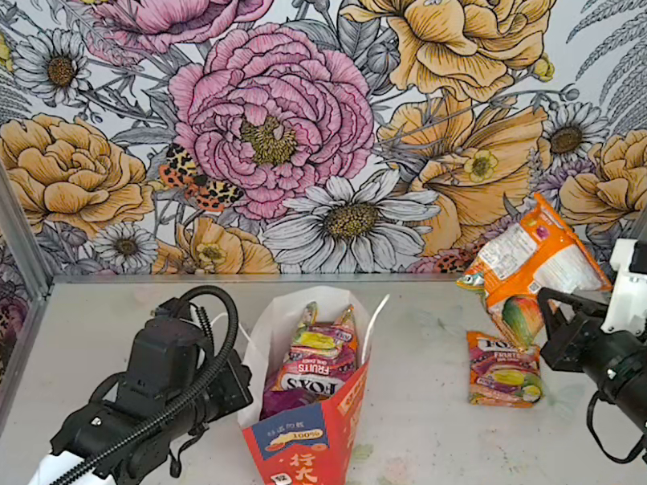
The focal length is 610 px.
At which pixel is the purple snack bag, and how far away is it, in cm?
(273, 400), 89.6 cm
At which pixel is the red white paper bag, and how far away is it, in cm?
(303, 457), 81.5 cm
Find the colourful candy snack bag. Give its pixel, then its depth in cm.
(321, 356), 85.7 cm
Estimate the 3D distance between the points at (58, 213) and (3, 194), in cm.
10.0
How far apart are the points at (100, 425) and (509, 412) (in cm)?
73.3
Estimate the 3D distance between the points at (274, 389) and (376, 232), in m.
0.454
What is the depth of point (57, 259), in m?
1.245
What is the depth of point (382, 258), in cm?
125.0
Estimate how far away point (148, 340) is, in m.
0.564
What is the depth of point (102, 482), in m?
0.502
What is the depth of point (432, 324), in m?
1.164
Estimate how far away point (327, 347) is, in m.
0.850
